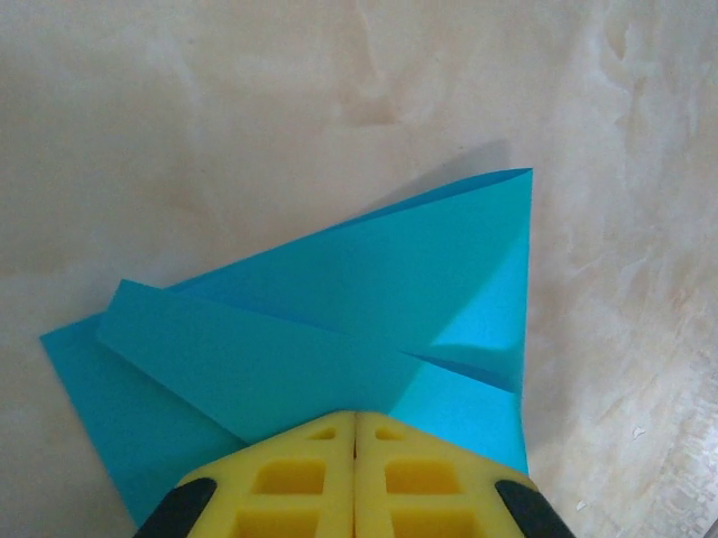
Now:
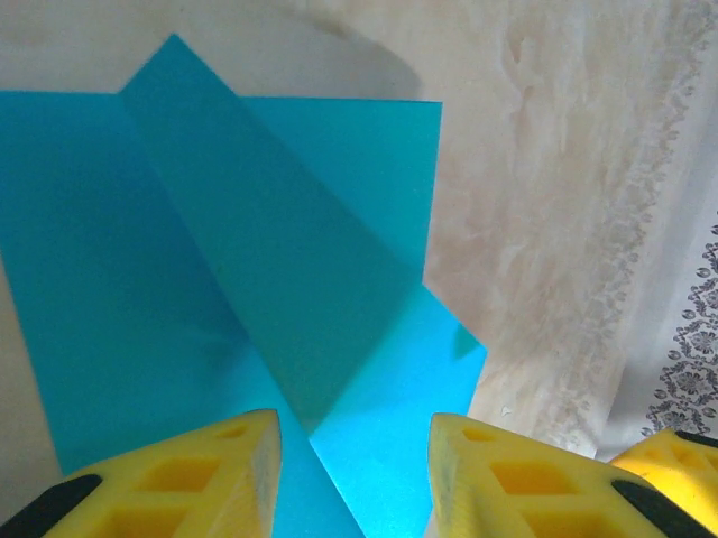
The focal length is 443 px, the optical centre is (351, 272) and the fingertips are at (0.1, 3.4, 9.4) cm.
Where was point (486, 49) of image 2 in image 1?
[577, 60]
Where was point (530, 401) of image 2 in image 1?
[669, 414]
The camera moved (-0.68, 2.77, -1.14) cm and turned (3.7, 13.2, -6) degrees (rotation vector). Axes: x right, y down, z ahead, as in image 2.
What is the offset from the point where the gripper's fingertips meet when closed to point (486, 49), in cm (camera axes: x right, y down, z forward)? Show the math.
In image 1: (577, 60)
Lens distortion: small
Without the rotation = (577, 60) rotated by (-3.7, -13.2, 6) degrees = (473, 127)
Shift in y = 127 - 49 = 78 px
Pixels from centre = 127 - 272 = -145 px
Depth = (focal length * move down - pixels from centre * move ahead) / shift = (443 * 2.77 - (-145) * (-1.14)) / 78 = (1227.11 - 165.3) / 78 = 1061.81 / 78 = 13.6 cm
Right of the camera = (x - centre x) * depth / focal length = (486 - 351) * 13.6 / 443 = 4.1 cm
Down from the camera = (y - centre y) * depth / focal length = (49 - 272) * 13.6 / 443 = -6.8 cm
Offset = (right, down, depth) - fingertips = (4.1, -6.8, 13.6) - (0.1, 3.4, 9.4) = (4.0, -10.2, 4.2) cm
Between the fingers? no
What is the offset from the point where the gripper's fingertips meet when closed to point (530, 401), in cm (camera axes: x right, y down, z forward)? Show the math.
In image 1: (669, 414)
Lens distortion: small
Without the rotation = (669, 414) rotated by (-3.7, -13.2, 6) degrees = (524, 452)
Shift in y = 452 - 401 = 51 px
Pixels from centre = 452 - 272 = 180 px
Depth = (focal length * move down - pixels from centre * move ahead) / shift = (443 * 2.77 - 180 * (-1.14)) / 51 = (1227.11 - (-205.2)) / 51 = 1432.31 / 51 = 28.1 cm
Right of the camera = (x - centre x) * depth / focal length = (530 - 351) * 28.1 / 443 = 11.4 cm
Down from the camera = (y - centre y) * depth / focal length = (401 - 272) * 28.1 / 443 = 8.2 cm
Offset = (right, down, depth) - fingertips = (11.4, 8.2, 28.1) - (0.1, 3.4, 9.4) = (11.3, 4.8, 18.7) cm
Between the fingers? no
